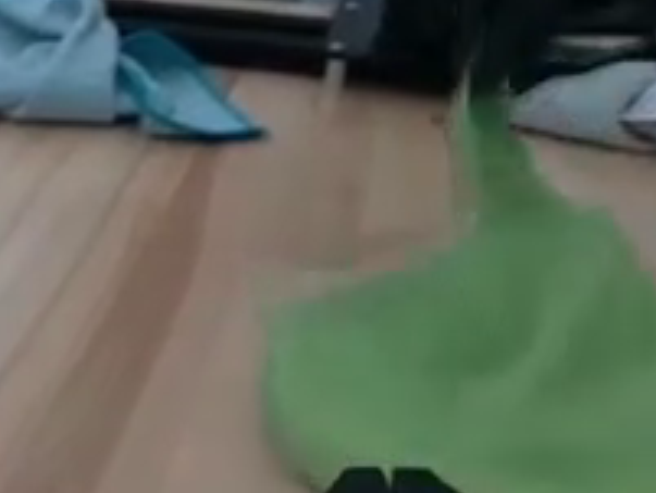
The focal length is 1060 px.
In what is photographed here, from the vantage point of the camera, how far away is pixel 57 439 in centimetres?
34.5

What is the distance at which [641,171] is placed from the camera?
61.1 centimetres

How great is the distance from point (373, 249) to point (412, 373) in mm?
125

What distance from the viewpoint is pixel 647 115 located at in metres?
0.624

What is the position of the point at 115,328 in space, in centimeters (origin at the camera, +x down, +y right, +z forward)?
(3.2, -8.3, 41.1)

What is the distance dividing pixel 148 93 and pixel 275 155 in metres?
0.080

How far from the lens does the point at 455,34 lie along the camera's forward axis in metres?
0.703

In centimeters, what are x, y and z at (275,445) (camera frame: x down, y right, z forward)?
(6.7, -1.8, 35.1)

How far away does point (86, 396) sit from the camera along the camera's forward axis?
36.8cm

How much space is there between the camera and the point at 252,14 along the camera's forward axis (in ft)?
2.526

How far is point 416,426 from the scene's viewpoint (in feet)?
1.150

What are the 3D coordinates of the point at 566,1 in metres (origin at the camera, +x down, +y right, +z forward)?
(-0.080, 0.079, 0.362)

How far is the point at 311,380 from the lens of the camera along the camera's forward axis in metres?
0.368

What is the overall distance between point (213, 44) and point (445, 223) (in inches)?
10.56

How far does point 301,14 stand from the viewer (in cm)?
77.6

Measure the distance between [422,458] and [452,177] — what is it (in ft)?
0.877

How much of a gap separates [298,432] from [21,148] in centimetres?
29.5

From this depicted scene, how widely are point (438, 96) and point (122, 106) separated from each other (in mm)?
211
